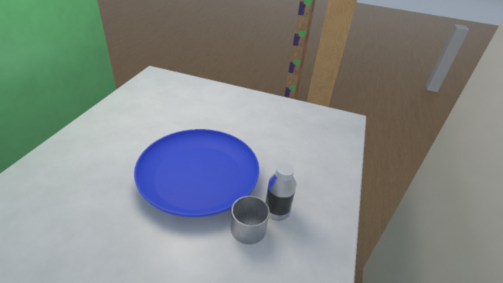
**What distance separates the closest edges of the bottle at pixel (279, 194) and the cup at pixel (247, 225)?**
1.4 centimeters.

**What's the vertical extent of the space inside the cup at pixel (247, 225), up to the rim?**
4.2 centimeters.

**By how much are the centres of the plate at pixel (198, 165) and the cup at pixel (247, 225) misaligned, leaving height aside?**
15.6 centimeters.

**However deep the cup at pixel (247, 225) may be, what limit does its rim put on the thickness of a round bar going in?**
6.0 centimeters.

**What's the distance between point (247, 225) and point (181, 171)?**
21.0 centimeters.

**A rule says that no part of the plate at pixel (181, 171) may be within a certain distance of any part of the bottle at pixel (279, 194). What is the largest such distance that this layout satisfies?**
2.8 centimeters.

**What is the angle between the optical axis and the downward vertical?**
51 deg.

